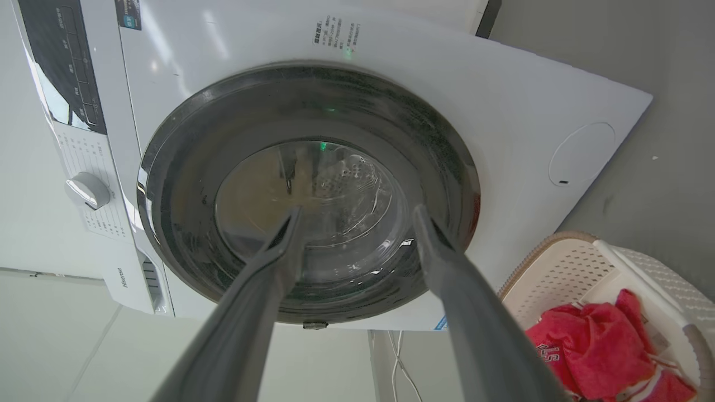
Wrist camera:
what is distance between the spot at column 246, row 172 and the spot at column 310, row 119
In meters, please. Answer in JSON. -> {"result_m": 0.149}
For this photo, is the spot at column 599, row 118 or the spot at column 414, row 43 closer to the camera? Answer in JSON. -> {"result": "spot at column 414, row 43"}
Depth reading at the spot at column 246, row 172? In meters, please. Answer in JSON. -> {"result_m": 0.403}
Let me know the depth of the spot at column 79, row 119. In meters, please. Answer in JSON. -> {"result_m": 0.372}
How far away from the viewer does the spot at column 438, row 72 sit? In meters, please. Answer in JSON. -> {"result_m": 0.328}
